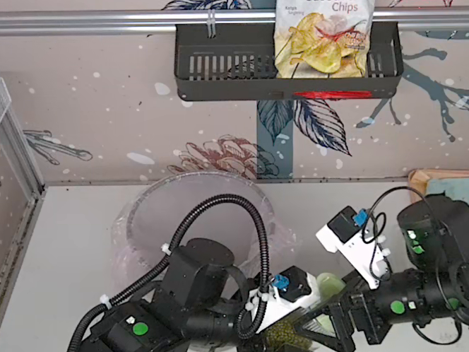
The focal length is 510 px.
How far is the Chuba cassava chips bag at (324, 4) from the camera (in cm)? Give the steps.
True size ≈ 17.6 cm
Opposite edges: (273, 2), (375, 5)
Size in pixels = √((375 - 273)² + (5 - 2)²) = 102 px
Distance from the camera = focal length × true size / size in pixels = 510 × 17.6 / 102 = 88.0 cm
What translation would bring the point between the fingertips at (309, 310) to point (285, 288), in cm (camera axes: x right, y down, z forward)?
-3.6, -3.8, -7.2
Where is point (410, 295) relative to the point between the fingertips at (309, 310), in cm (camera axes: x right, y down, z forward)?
9.7, -3.3, -10.2
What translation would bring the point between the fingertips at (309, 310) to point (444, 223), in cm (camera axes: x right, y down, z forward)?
10.9, -11.0, -16.7
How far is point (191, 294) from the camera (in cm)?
54.8
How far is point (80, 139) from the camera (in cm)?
119.2
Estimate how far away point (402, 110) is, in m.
1.162
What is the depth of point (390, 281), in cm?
57.1
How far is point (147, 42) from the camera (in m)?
1.023
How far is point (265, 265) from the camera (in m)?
0.579
